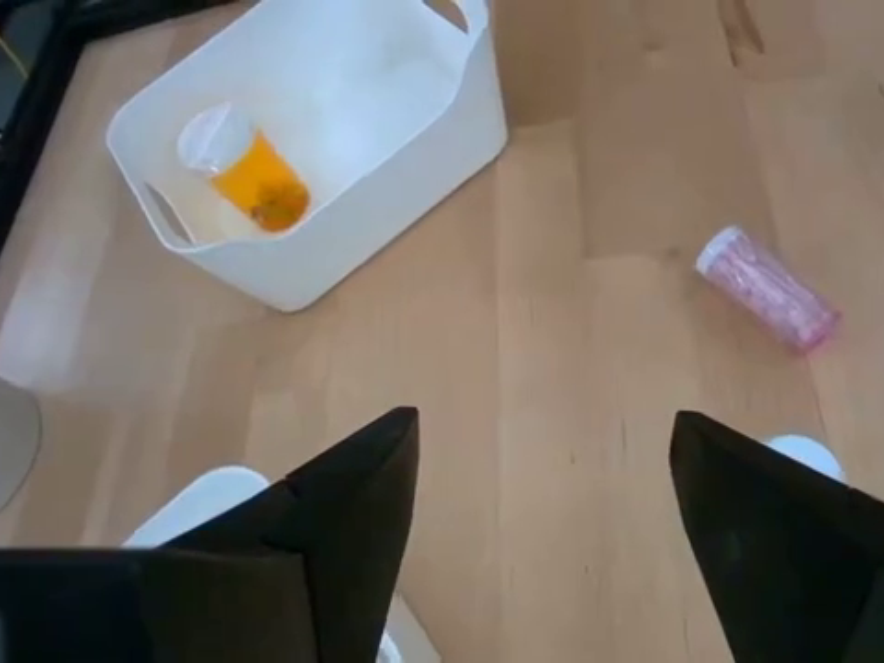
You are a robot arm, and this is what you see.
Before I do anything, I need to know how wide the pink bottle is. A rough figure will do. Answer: 0.02m
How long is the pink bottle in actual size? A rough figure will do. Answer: 0.06m
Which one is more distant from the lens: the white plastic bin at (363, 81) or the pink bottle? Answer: the white plastic bin
